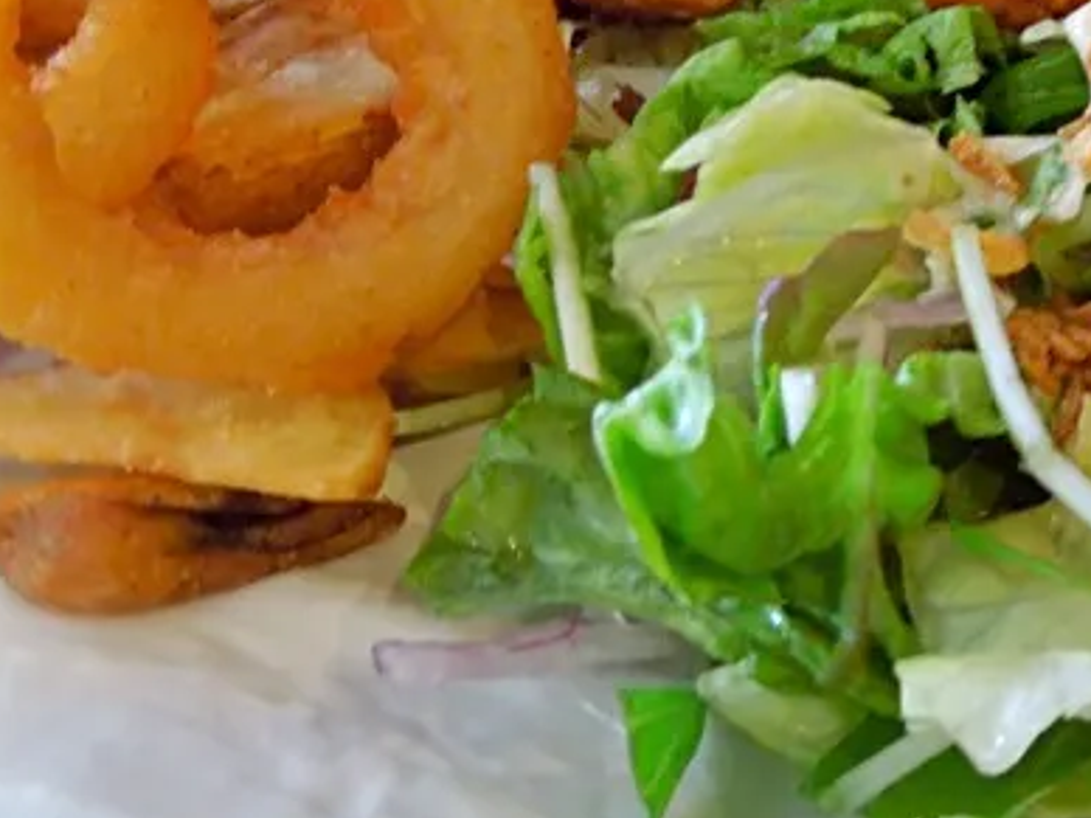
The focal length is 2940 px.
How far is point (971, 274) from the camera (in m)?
0.299
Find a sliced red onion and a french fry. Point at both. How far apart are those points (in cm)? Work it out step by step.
Sliced red onion: pixel (541, 653), depth ≈ 29.7 cm
French fry: pixel (150, 431), depth ≈ 30.5 cm
Gap across the image ≈ 4.6 cm
Depth gap = 30.5 − 29.7 = 0.8 cm
Straight-line distance = √(gap across the image² + depth gap²) = √(4.6² + 0.8²) = 4.7 cm
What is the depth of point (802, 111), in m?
0.315
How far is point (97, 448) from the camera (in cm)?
30.4
